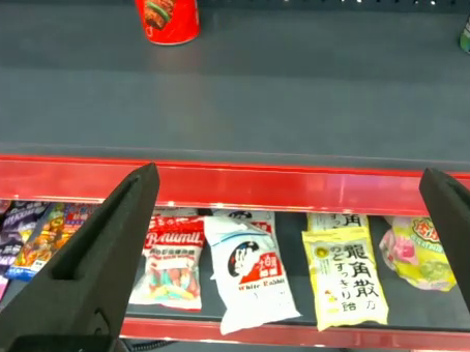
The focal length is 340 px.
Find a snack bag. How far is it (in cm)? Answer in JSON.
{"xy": [351, 301], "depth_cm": 54.6}
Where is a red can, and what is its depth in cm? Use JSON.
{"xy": [178, 19], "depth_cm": 35.5}
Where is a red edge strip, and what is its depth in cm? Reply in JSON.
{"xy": [141, 327], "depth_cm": 53.7}
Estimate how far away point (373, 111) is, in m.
0.304
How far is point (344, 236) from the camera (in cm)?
61.9
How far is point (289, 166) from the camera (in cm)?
26.6
